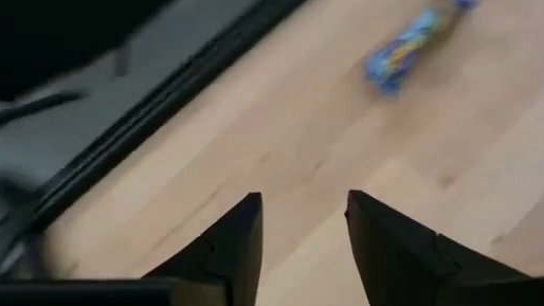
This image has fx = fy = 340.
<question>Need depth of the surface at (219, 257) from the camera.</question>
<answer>0.065m</answer>
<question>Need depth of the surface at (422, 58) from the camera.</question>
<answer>0.324m</answer>
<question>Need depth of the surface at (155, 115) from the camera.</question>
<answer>0.395m</answer>
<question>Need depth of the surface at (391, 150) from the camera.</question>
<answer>0.293m</answer>
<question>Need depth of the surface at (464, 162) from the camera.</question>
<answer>0.268m</answer>
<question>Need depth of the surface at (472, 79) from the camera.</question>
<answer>0.297m</answer>
